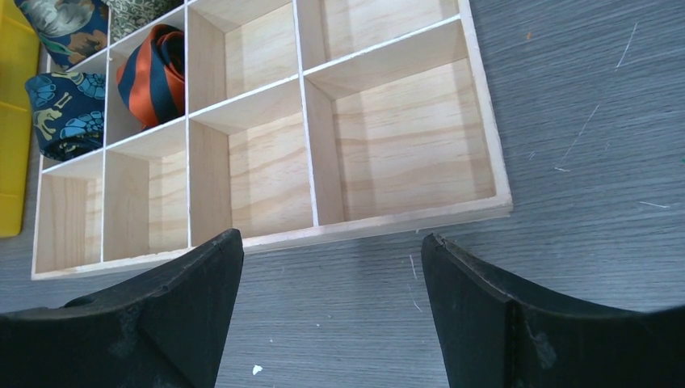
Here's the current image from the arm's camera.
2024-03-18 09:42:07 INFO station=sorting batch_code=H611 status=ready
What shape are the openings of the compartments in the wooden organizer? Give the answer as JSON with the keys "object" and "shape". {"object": "wooden organizer compartments", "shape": "rectangular"}
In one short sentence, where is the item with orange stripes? It is inside a compartment of the wooden tray.
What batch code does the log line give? H611
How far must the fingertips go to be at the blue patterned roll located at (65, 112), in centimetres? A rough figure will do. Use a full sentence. From the end effector fingertips to the blue patterned roll located at (65, 112) it is 33 centimeters.
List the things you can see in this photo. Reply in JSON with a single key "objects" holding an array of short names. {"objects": ["wooden compartment tray", "orange and dark striped rolled fabric", "blue patterned rolled fabrics", "grey-green textured item", "yellow plastic bin", "grey tabletop", "black gripper fingers"]}
